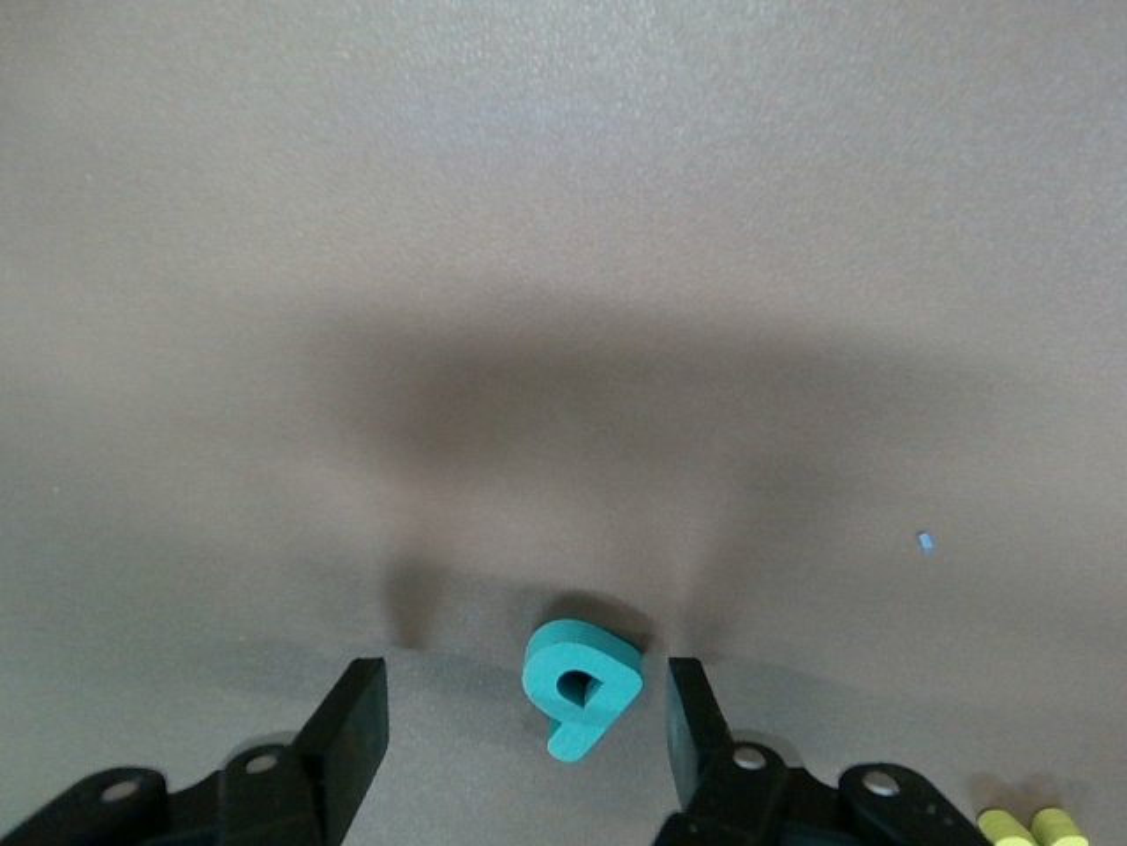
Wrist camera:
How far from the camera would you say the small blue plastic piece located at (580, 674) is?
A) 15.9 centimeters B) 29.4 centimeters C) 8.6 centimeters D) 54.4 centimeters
A

